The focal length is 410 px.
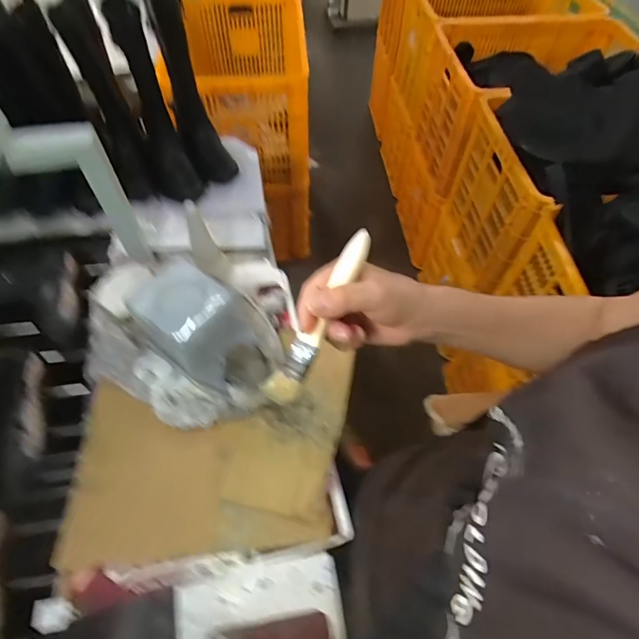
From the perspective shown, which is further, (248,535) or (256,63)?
(256,63)

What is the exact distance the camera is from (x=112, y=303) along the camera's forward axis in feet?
2.050

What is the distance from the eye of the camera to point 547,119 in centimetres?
90.9

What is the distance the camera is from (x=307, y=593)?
0.460 metres

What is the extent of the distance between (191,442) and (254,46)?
5.610 feet

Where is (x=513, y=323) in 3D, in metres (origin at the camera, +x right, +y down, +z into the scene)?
(0.170, 0.003, 0.357)

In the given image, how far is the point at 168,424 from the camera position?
21.23 inches

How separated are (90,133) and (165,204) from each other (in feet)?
0.961

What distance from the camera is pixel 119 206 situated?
0.621 m

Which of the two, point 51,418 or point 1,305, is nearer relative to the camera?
point 51,418

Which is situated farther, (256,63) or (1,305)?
(256,63)

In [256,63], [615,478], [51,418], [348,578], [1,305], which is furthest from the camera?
[256,63]

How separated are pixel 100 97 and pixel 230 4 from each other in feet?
3.539

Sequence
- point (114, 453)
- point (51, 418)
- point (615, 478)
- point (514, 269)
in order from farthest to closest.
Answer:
point (514, 269), point (51, 418), point (114, 453), point (615, 478)

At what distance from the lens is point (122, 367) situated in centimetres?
57.3

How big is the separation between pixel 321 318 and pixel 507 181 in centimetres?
85.7

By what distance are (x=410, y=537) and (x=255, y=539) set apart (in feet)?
0.738

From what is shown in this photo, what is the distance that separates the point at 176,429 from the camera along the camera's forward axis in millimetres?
538

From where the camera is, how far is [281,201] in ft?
4.621

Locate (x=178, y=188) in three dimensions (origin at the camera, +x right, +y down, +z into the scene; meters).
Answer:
(-0.279, -0.259, 0.809)

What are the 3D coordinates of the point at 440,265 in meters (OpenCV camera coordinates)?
(0.424, -0.190, 1.424)

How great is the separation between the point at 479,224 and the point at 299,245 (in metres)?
0.649

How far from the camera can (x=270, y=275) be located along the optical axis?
729mm
